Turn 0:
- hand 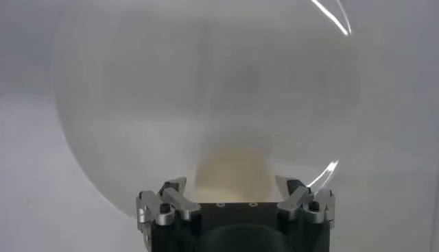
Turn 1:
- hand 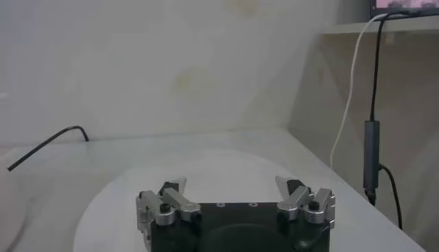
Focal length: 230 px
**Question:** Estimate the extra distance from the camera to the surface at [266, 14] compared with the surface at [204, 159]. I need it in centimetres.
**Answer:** 9.7 centimeters

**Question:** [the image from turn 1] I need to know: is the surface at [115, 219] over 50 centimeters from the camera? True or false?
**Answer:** false

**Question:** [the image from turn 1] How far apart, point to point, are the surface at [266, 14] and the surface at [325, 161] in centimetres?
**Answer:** 47.9 centimeters

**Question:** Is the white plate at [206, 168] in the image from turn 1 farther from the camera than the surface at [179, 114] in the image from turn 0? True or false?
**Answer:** true

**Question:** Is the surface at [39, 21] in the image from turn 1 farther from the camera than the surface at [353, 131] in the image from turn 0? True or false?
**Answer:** true

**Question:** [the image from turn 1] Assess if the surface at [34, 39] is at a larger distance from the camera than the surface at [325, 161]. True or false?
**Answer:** false

